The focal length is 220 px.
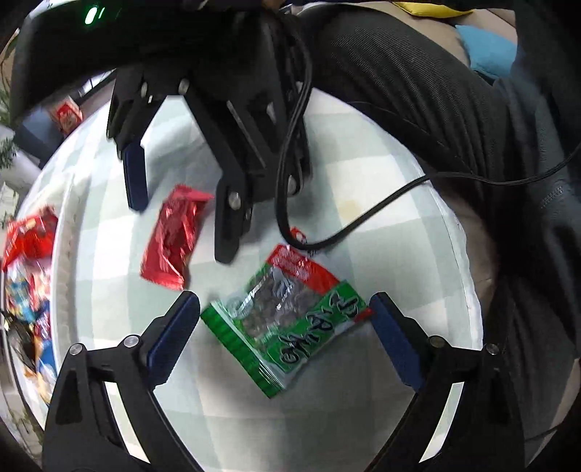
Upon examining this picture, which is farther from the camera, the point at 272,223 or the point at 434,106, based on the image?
the point at 434,106

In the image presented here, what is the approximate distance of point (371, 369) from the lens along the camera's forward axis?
0.324 feet

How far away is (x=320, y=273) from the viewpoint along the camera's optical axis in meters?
0.101

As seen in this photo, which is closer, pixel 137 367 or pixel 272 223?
pixel 137 367

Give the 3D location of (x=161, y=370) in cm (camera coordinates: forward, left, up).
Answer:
(6.3, 4.6, -5.2)

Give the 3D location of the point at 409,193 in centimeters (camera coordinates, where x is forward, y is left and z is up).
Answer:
(13.4, -8.5, 2.7)

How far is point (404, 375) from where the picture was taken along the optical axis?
65mm

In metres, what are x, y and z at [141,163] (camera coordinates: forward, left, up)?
(0.132, 0.103, 0.050)

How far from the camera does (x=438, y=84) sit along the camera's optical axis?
0.176 meters

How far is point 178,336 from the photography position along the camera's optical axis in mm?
82

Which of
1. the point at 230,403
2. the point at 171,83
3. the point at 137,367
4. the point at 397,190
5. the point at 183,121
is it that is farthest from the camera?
the point at 183,121

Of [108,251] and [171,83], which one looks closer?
[171,83]

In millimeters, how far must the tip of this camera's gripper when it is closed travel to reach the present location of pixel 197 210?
73

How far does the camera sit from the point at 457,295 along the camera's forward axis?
0.108 m

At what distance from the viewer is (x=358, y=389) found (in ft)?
0.314

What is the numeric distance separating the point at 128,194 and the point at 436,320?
224 millimetres

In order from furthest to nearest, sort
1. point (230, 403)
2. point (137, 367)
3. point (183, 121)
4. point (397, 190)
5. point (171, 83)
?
1. point (183, 121)
2. point (397, 190)
3. point (230, 403)
4. point (171, 83)
5. point (137, 367)

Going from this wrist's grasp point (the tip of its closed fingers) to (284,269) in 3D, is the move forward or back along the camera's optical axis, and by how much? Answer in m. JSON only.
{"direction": "back", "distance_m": 0.025}

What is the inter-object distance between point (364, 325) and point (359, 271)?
3.1 centimetres

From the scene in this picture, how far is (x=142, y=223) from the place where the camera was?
14.4 centimetres

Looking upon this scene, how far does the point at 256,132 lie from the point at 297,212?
0.210 ft

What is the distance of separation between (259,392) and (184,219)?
0.363 ft

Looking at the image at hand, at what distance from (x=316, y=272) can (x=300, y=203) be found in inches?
2.02

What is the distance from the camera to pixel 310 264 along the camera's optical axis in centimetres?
10.4

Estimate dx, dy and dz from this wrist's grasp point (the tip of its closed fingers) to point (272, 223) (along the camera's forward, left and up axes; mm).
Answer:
(2, 7, 40)

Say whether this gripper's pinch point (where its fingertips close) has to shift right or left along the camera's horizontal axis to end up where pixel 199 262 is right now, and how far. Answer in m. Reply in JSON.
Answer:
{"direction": "left", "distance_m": 0.051}

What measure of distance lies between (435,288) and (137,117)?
0.682 feet
